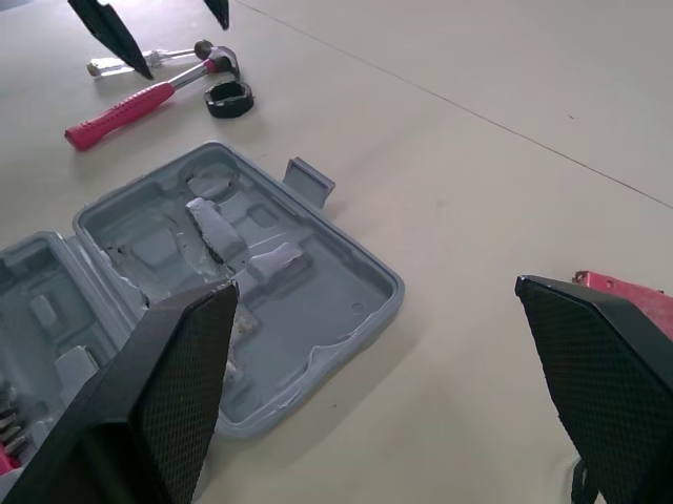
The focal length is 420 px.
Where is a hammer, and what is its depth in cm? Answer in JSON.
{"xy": [82, 135], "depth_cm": 35.2}
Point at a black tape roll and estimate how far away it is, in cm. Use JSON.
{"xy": [229, 99], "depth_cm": 38.0}
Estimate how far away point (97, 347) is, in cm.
22.6
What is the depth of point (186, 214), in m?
0.294
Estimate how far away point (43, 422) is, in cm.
20.2
